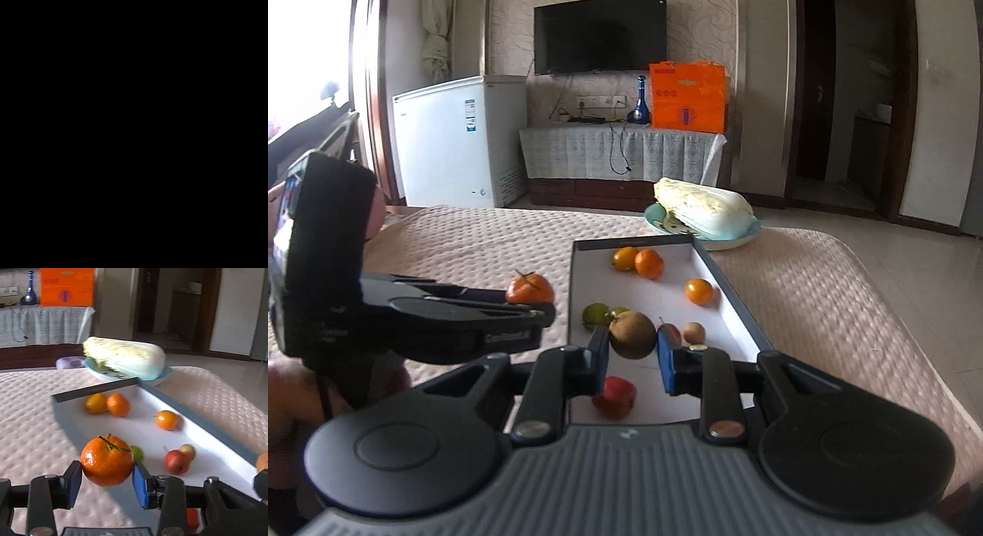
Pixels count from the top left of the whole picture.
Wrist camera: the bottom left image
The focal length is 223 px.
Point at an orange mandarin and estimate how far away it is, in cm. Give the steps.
Location: (107, 460)
Endpoints: (98, 436), (117, 485)
Span in pixels = √((117 - 98)² + (485 - 436)²) = 53 px
Actual span ≈ 3.6 cm
Depth = focal length × actual span / span in pixels = 223 × 3.6 / 53 = 15.1 cm
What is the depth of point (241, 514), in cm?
6.0
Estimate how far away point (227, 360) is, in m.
2.581
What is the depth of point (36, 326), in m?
1.558
